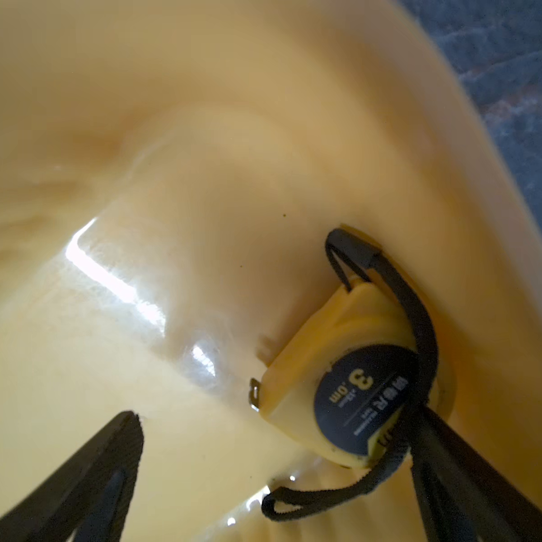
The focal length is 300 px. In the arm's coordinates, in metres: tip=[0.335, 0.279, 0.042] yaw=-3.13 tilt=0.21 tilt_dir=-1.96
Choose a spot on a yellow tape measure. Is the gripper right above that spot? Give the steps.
Yellow tape measure: pixel (356, 398)
Going straight down, the gripper lands at: (272, 426)
Error right in the picture ≈ 0.025 m
Error up in the picture ≈ 0.012 m
Picture right, in the arm's axes = (cos(yaw), sin(yaw)) = (cos(-3.13), sin(-3.13)) = (-1.000, -0.012)
Picture up, in the arm's axes = (-sin(yaw), cos(yaw)) = (0.012, -1.000)
Move = error right × picture right + error up × picture up = 0.025 × (-1.000, -0.012) + 0.012 × (0.012, -1.000) = (-0.025, -0.012) m
Target = tip + move = (0.335, 0.279) + (-0.025, -0.012) = (0.310, 0.267) m
Distance to move = √((-0.025)² + (-0.012)²) = 0.028 m
Lined up (within 0.02 m)? 0.028 ≥ 0.02, so no
